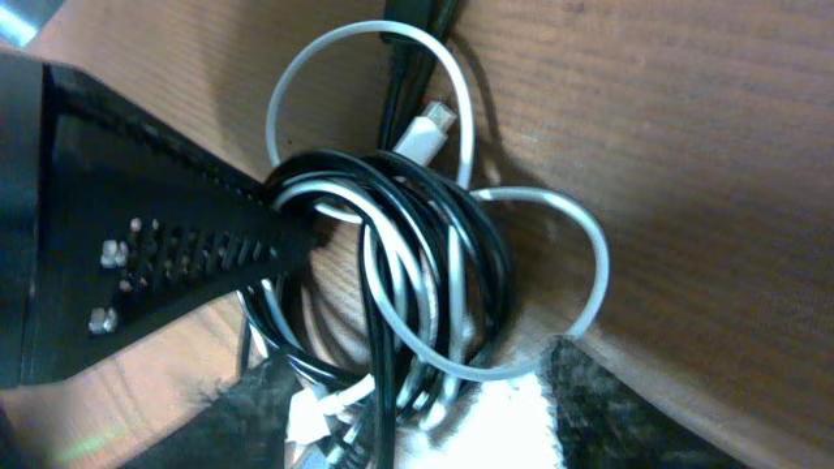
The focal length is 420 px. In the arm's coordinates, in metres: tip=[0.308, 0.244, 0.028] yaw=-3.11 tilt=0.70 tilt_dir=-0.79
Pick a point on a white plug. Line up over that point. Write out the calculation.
White plug: pixel (421, 142)
Where the gripper would land: (449, 369)
Offset right in the image ~ -0.013 m
Offset up in the image ~ 0.064 m
Image right, in the arm's axes = (cos(yaw), sin(yaw)) = (cos(-3.11), sin(-3.11)) = (-1.000, -0.032)
Image up, in the arm's axes = (-sin(yaw), cos(yaw)) = (0.032, -1.000)
Move = offset right * image right + offset up * image up = -0.013 * (-1.000, -0.032) + 0.064 * (0.032, -1.000) = (0.015, -0.064) m
Target = tip + move = (0.308, 0.244) + (0.015, -0.064) = (0.323, 0.180) m
Distance to move = sqrt(0.015**2 + (-0.064)**2) = 0.066 m
Lined up before moving (within 0.02 m)? 0.066 >= 0.02, so no
